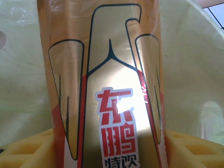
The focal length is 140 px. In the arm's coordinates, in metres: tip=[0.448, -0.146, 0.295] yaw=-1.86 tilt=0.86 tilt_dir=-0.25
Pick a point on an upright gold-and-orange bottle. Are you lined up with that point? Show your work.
Upright gold-and-orange bottle: at (105, 87)
Where the gripper would land, going straight down: (113, 135)
Error right in the image ≈ -0.002 m
Error up in the image ≈ 0.020 m
Image right, in the arm's axes = (cos(yaw), sin(yaw)) = (cos(-1.86), sin(-1.86)) = (-0.285, -0.958)
Image up, in the arm's axes = (-sin(yaw), cos(yaw)) = (0.958, -0.285)
Move = error right × image right + error up × image up = -0.002 × (-0.285, -0.958) + 0.020 × (0.958, -0.285) = (0.020, -0.004) m
New position = tip + move = (0.448, -0.146) + (0.020, -0.004) = (0.468, -0.150) m
Distance to move = √(0.020² + (-0.004)²) = 0.02040 m
Lined up (within 0.02 m)? 0.02040 ≥ 0.02, so no
